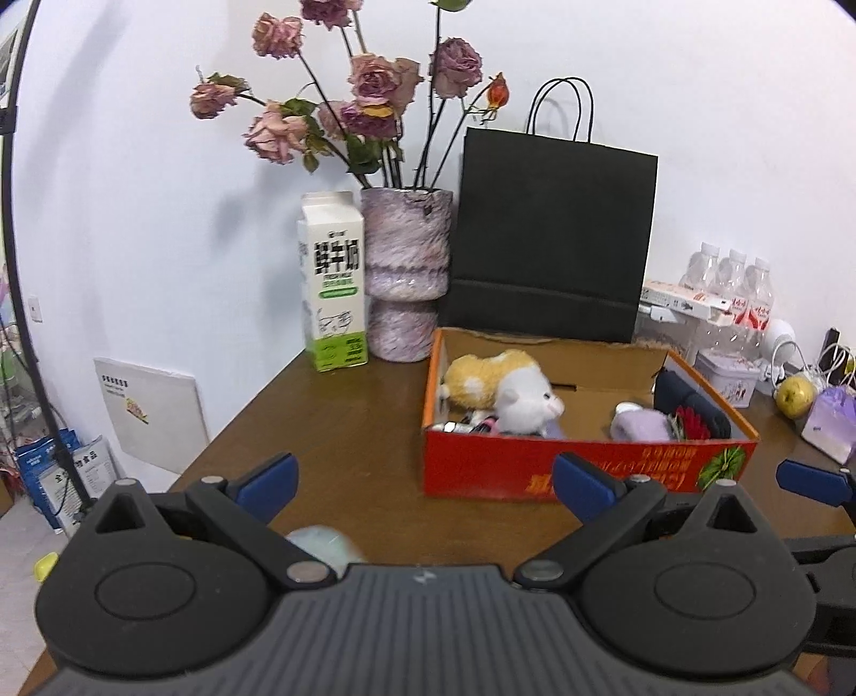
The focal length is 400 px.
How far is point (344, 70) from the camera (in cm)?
51.2
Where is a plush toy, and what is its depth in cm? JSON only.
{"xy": [527, 405], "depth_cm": 35.2}
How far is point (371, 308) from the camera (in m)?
0.567
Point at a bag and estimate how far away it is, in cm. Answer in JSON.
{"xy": [551, 235], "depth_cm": 47.2}
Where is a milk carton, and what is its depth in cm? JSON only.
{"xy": [331, 226], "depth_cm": 46.4}
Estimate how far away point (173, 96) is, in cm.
55.1
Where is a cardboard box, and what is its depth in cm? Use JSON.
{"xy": [503, 467], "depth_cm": 30.4}
